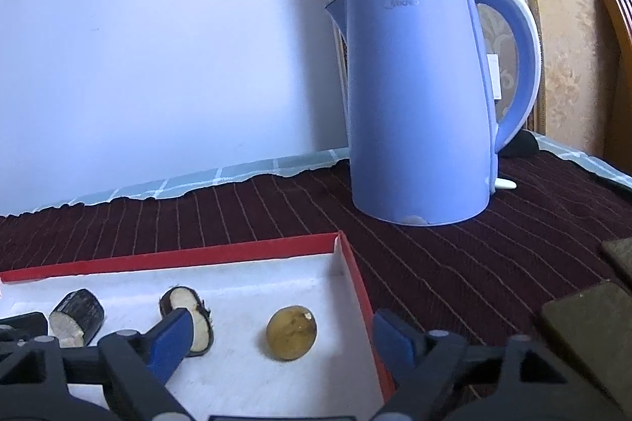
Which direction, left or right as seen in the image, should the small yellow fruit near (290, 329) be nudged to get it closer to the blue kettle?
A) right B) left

A)

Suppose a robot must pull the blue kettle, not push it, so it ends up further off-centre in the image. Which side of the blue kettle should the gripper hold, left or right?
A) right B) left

A)

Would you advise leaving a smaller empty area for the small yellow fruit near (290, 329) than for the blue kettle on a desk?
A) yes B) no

A)

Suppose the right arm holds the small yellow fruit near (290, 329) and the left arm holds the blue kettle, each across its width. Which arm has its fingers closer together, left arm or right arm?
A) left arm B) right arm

B)

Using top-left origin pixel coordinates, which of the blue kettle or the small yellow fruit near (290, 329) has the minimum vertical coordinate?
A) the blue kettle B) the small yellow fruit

A)

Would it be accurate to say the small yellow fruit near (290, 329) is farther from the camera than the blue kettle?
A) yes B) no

B)

